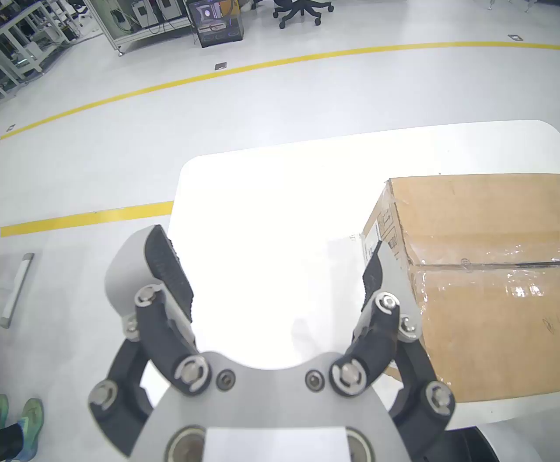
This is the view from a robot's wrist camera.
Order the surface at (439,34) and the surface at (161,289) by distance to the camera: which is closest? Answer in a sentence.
The surface at (161,289) is in front.
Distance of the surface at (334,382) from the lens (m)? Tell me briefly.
Estimated at 0.056 m.
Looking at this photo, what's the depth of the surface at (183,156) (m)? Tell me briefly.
Approximately 1.471 m.
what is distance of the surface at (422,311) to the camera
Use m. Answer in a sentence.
It's roughly 0.197 m from the lens.
